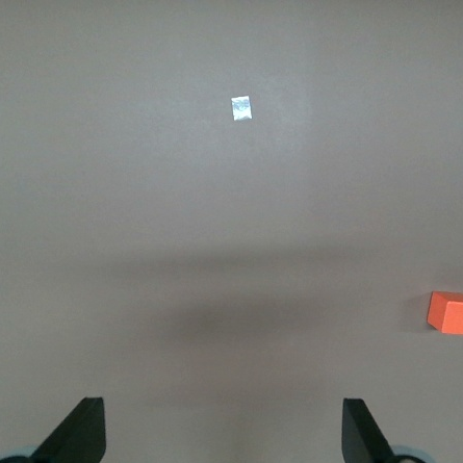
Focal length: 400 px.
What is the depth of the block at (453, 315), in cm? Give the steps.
True size ≈ 6.0 cm
Edges: (450, 333), (457, 293)
Size in pixels = √((457 - 450)² + (333 - 293)²) = 41 px
Depth = focal length · true size / size in pixels = 400 · 6.0 / 41 = 58.5 cm
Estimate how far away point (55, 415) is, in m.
0.64
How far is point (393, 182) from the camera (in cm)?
57.8
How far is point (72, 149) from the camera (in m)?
0.55
